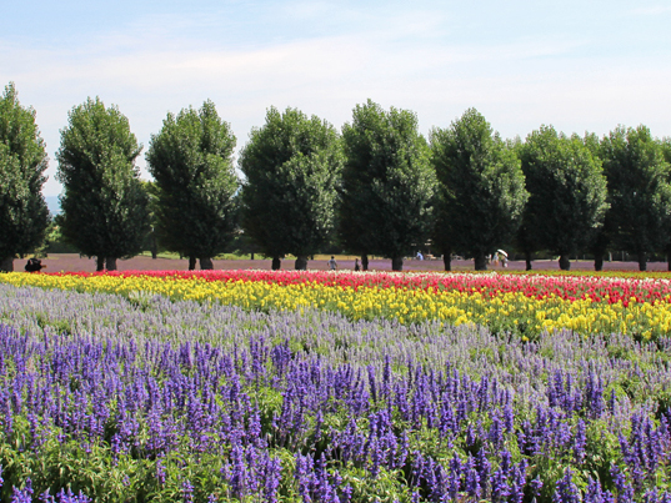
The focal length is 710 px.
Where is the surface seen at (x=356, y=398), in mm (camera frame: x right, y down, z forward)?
(174, 1262, 6075)

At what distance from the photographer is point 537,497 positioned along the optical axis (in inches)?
191

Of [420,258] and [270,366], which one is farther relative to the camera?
[420,258]

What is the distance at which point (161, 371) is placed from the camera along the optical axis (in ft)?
23.2

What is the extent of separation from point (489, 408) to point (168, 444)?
8.77 feet

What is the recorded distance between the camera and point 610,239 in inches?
1749

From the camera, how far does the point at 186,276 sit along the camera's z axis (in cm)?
2228

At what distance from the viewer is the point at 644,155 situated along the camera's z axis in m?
42.6

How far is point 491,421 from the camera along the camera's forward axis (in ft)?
18.2

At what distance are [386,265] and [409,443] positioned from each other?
6114 centimetres

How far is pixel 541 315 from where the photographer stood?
11522 mm

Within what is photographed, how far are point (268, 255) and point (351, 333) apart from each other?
30.3 meters

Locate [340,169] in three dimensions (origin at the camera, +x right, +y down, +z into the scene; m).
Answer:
(0.23, -4.62, 39.56)

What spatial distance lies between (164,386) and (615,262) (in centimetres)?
6582

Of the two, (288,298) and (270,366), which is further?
(288,298)

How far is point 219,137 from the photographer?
4039cm

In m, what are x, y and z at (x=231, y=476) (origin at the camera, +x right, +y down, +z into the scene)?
(-0.62, 1.34, 4.17)

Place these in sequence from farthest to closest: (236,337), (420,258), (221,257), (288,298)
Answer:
(221,257) > (420,258) > (288,298) > (236,337)

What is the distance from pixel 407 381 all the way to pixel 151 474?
9.45 feet

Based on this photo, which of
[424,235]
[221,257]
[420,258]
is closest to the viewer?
[424,235]

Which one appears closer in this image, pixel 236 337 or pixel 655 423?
pixel 655 423

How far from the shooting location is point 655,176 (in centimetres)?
4246

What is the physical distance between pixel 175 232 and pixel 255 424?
35181 mm
